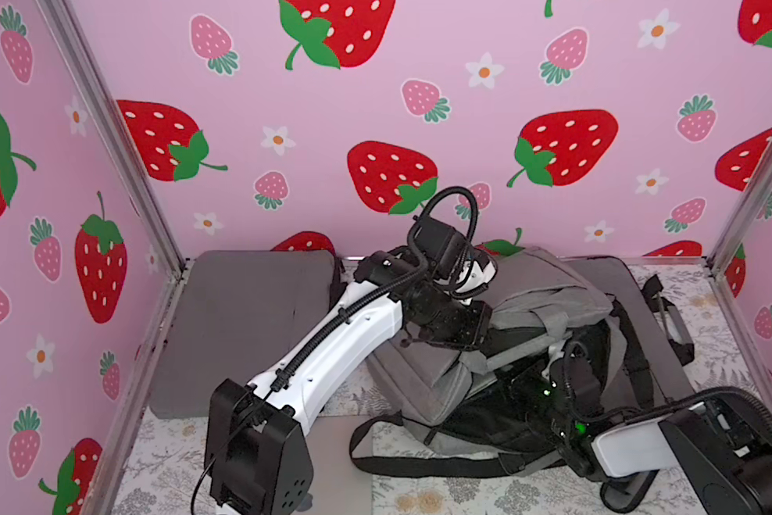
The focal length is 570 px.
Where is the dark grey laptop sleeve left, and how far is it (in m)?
(237, 309), 1.201 m
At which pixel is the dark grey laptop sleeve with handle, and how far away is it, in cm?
(644, 364), 94.7 cm
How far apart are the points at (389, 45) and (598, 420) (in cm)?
66.7
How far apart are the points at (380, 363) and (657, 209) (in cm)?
66.4
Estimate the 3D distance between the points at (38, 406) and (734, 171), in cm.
126.6
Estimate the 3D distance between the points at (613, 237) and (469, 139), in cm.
39.9
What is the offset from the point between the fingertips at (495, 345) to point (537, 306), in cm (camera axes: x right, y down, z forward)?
6.1, -5.8, -0.9
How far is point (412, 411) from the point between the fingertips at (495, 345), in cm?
16.2
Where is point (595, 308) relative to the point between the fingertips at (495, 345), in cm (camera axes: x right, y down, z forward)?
15.2, -5.6, 0.9
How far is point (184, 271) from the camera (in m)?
1.25
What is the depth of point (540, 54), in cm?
93.4
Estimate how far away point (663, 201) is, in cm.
117.0
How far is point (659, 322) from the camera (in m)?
1.12
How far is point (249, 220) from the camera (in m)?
1.19
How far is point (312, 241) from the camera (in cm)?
125.4
